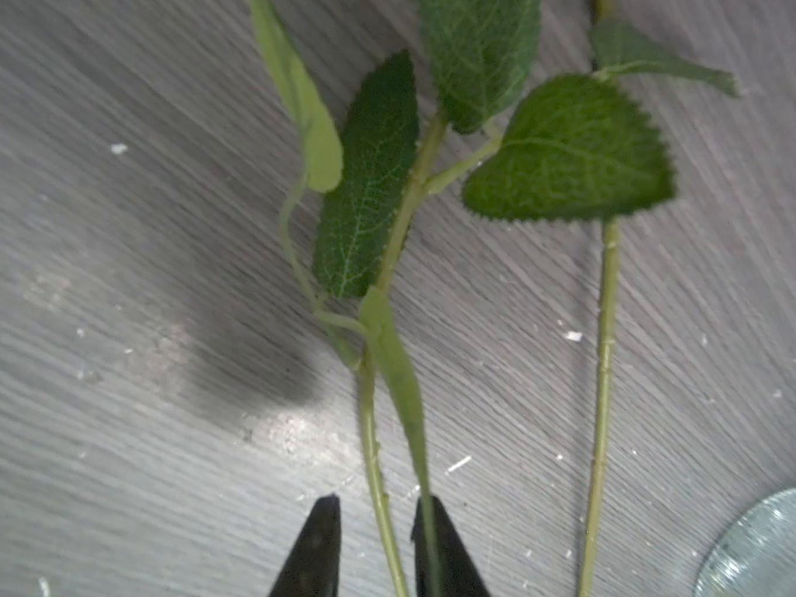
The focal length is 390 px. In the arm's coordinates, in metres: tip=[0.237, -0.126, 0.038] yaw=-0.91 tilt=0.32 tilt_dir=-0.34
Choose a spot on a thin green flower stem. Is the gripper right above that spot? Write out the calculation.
Thin green flower stem: pixel (366, 406)
Spot straight below the gripper: (343, 441)
Offset right in the picture: about 0.006 m
Offset up in the picture: about 0.011 m
Picture right, in the arm's axes = (cos(yaw), sin(yaw)) = (cos(-0.91), sin(-0.91)) = (0.614, -0.790)
Picture up, in the arm's axes = (-sin(yaw), cos(yaw)) = (0.790, 0.614)
Move = offset right * picture right + offset up * picture up = 0.006 * (0.614, -0.790) + 0.011 * (0.790, 0.614) = (0.012, 0.002) m
Target = tip + move = (0.237, -0.126) + (0.012, 0.002) = (0.249, -0.124) m
Length of the move = sqrt(0.012^2 + 0.002^2) = 0.012 m
Lined up (within 0.02 m)? 0.012 < 0.02, so yes
